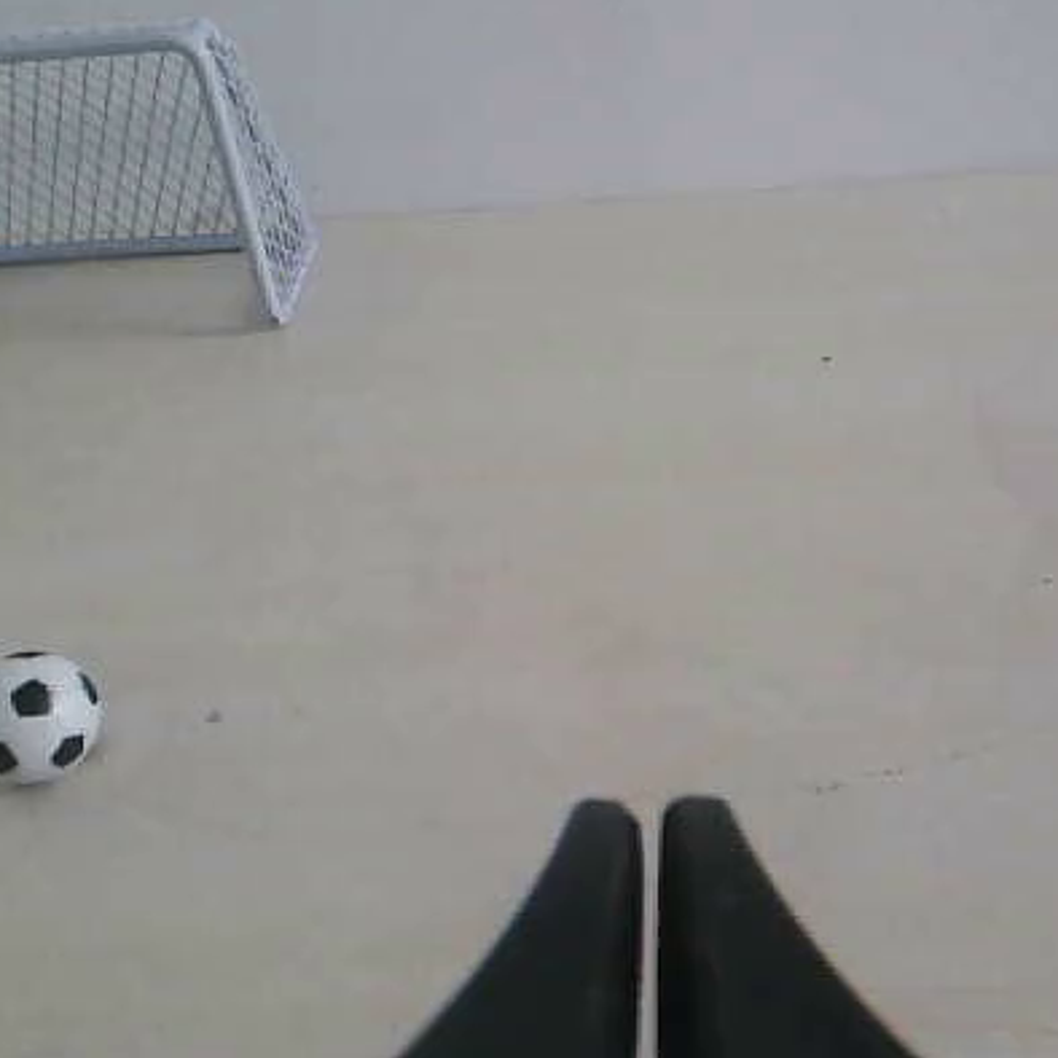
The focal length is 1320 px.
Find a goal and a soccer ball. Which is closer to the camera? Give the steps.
Goal: pixel (103, 143), depth ≈ 63.1 cm
Soccer ball: pixel (30, 707), depth ≈ 34.8 cm
Compare the depths: 34.8 < 63.1
Closer to the camera: soccer ball
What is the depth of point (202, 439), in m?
0.51
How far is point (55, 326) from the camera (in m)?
0.60
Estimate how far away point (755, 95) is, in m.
0.65
